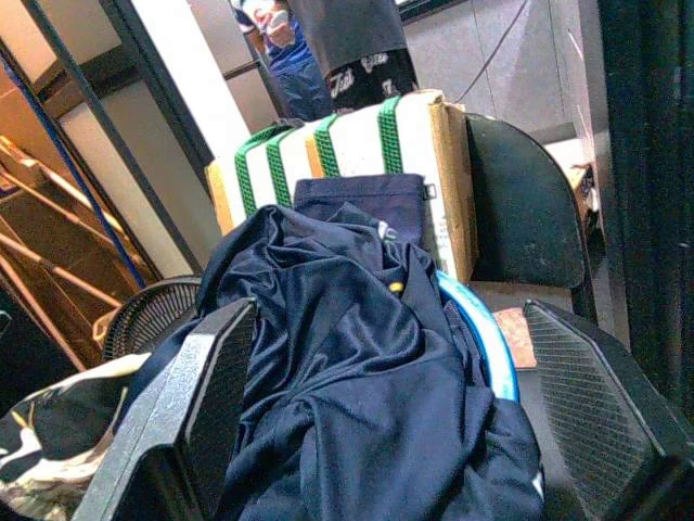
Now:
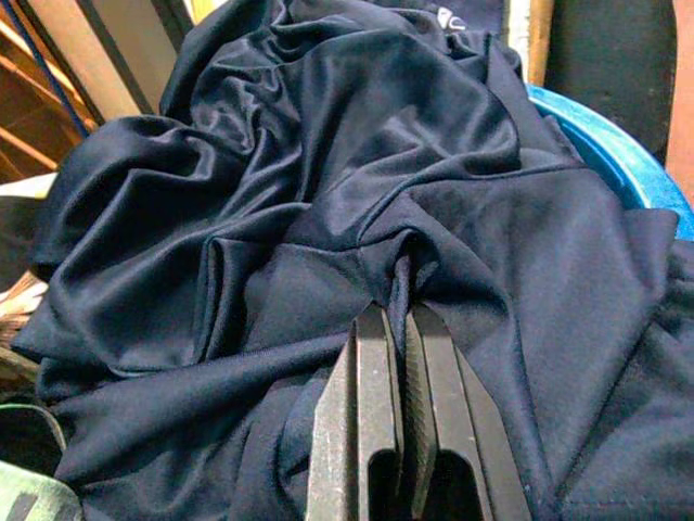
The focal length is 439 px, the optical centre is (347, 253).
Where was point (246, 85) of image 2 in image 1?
[252, 287]
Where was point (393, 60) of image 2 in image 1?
[343, 277]
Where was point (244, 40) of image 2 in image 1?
[251, 251]
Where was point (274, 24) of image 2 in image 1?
[270, 244]
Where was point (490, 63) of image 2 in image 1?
[409, 267]
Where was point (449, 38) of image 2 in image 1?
[384, 248]
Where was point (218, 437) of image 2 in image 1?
out of view
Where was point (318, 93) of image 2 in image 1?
[297, 300]
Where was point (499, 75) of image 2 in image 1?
[414, 277]
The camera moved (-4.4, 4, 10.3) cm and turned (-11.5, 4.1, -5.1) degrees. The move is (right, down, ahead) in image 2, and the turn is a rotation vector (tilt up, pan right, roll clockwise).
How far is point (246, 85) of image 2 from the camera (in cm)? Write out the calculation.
In image 1: (252, 287)
Lens distortion: small
With the camera's turn undone = (252, 287) rotated by (11.5, -4.1, 5.1) degrees = (219, 188)
Parallax in y = 188 - 85 = 103 px
Pixels from centre = 188 - 253 = -65 px
Depth = (focal length * move down - pixels from centre * move ahead) / parallax = (439 * 4 - (-65) * 10.3) / 103 = (1756 - (-669.5)) / 103 = 2425.5 / 103 = 23.5 cm
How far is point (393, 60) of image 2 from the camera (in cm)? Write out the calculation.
In image 1: (343, 277)
Lens distortion: small
With the camera's turn undone = (343, 277) rotated by (11.5, -4.1, 5.1) degrees = (313, 187)
Parallax in y = 187 - 60 = 127 px
Pixels from centre = 187 - 253 = -66 px
Depth = (focal length * move down - pixels from centre * move ahead) / parallax = (439 * 4 - (-66) * 10.3) / 127 = (1756 - (-679.8)) / 127 = 2435.8 / 127 = 19.2 cm
